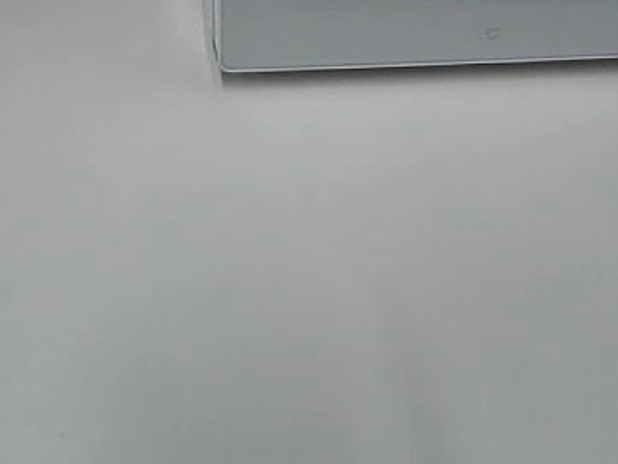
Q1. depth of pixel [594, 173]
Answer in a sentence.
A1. The camera is 48.7 cm from pixel [594, 173].

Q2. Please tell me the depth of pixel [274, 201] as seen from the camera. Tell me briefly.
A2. 46.4 cm, roughly.

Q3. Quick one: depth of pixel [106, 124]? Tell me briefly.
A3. Roughly 49.3 cm.

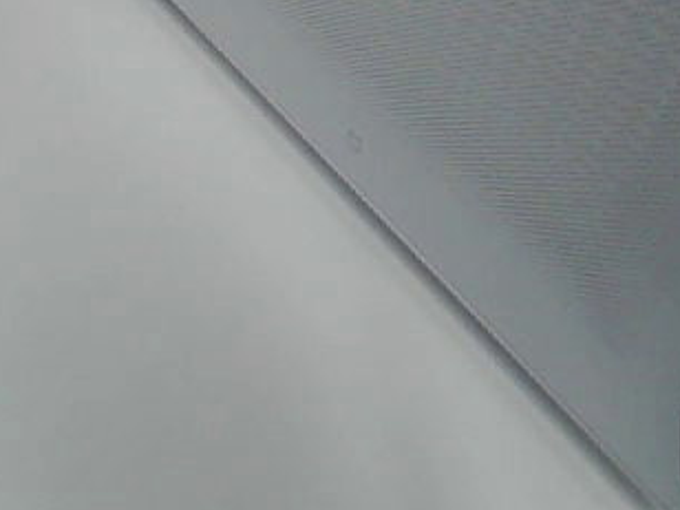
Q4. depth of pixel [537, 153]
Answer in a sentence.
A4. The camera is 30.5 cm from pixel [537, 153].

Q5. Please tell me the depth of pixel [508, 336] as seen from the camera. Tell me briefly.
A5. 37.7 cm, roughly.

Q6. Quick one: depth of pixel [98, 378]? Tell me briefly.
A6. Roughly 39.2 cm.

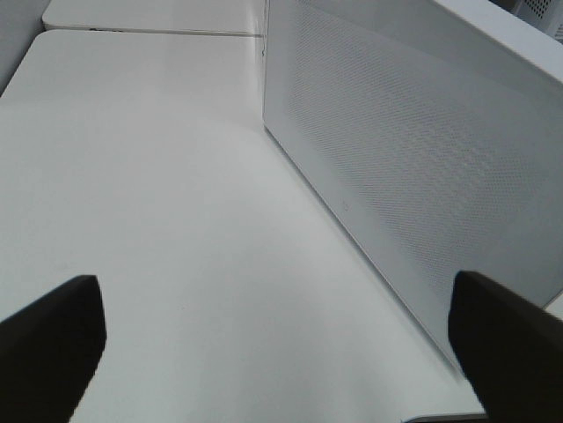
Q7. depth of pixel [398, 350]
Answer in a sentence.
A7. The camera is 36.4 cm from pixel [398, 350].

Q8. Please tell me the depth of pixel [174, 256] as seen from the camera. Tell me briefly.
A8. 41.6 cm, roughly.

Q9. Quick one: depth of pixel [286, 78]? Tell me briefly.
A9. Roughly 45.2 cm.

